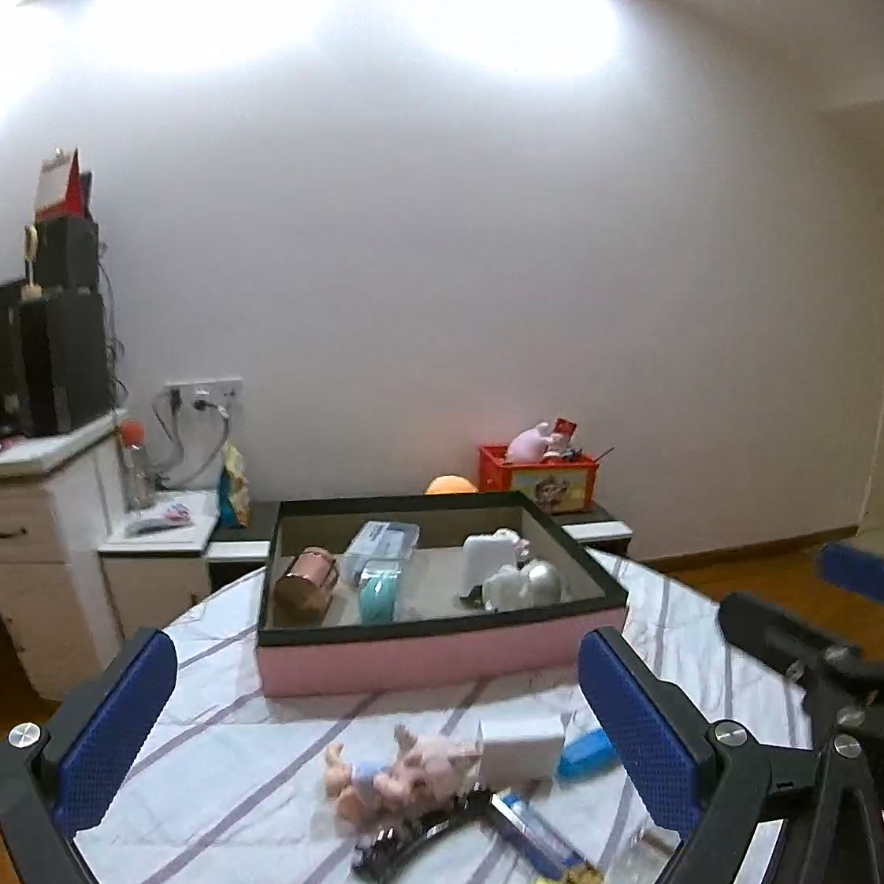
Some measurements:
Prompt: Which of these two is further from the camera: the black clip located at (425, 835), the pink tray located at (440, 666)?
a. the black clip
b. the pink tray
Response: b. the pink tray

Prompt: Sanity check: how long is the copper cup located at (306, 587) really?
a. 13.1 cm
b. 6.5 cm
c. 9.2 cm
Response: b. 6.5 cm

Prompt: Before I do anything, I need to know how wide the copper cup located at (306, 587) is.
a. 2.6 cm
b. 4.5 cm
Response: b. 4.5 cm

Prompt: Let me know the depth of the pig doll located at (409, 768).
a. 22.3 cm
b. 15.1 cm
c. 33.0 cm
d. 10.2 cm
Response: a. 22.3 cm

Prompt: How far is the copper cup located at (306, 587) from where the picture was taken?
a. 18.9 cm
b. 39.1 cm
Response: b. 39.1 cm

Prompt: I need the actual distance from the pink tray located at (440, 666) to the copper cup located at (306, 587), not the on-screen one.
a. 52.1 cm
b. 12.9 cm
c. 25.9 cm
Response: b. 12.9 cm

